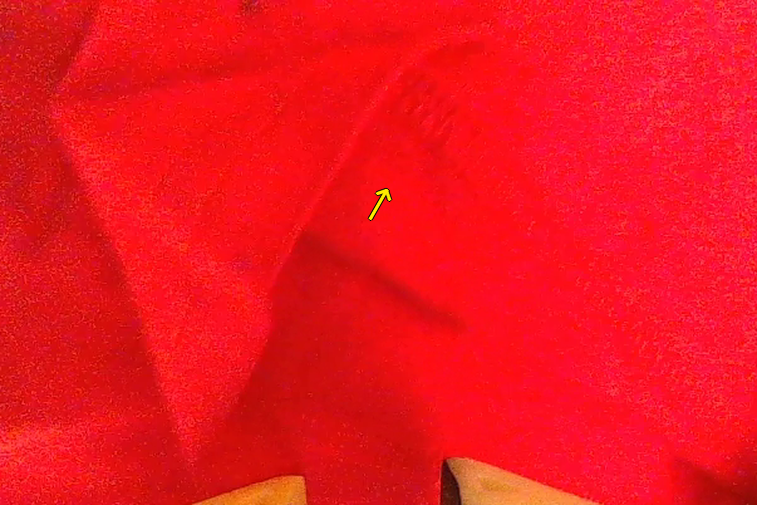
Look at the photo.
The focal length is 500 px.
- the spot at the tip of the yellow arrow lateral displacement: 2 mm right
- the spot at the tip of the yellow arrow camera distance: 90 mm
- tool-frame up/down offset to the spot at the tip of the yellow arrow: 51 mm up
